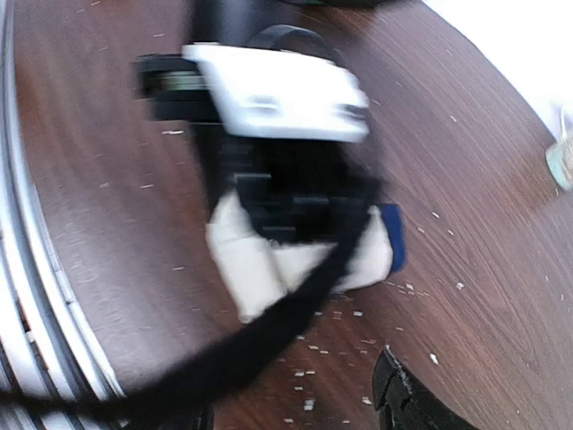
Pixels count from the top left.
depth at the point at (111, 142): 20 centimeters
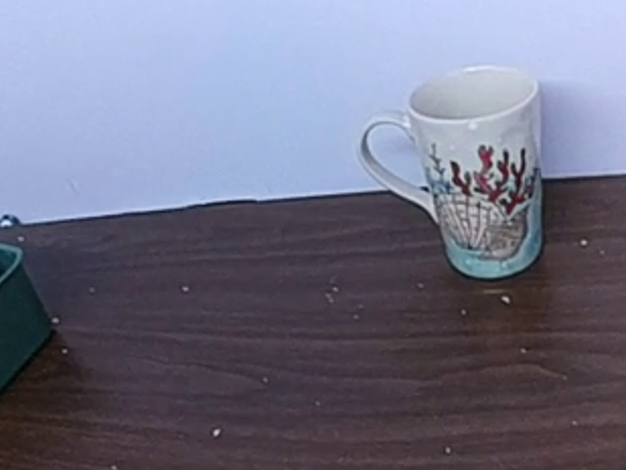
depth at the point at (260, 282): 58 centimeters
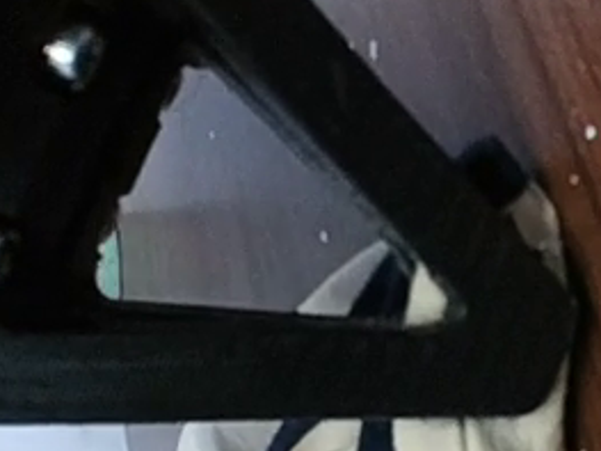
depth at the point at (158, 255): 39 centimeters
